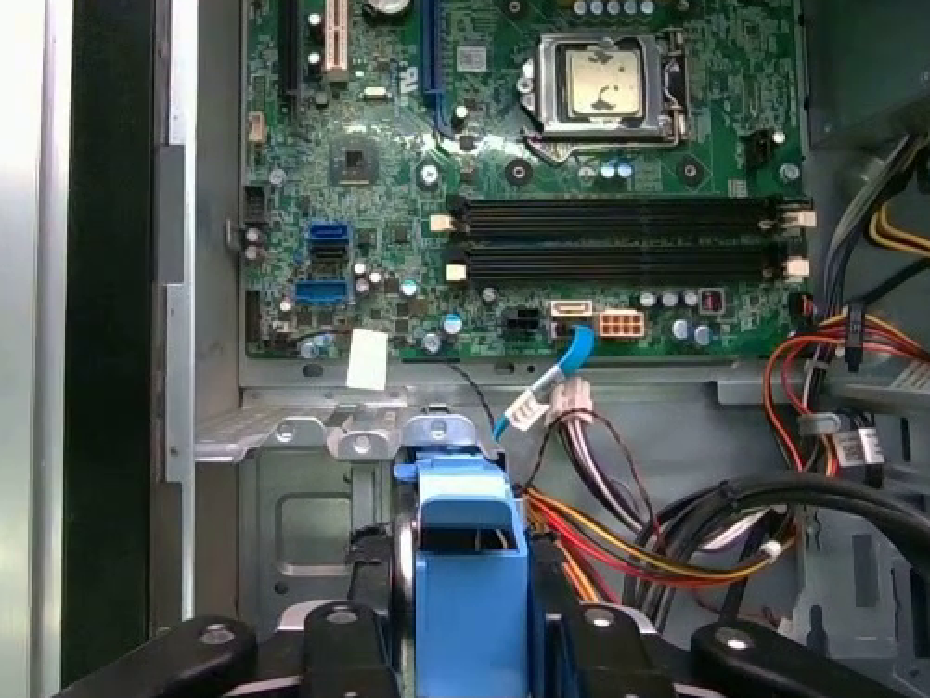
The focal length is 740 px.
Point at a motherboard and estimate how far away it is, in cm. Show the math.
Location: (522, 43)
Edge pixels: (245, 97), (800, 97)
Apparent span = 800 − 245 = 555 px
True span ≈ 25.0 cm
Depth = focal length × true span ÷ apparent span = 740 × 25.0 ÷ 555 = 33.3 cm
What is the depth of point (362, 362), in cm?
26.4
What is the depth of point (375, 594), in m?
0.128
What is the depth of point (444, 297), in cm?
32.1
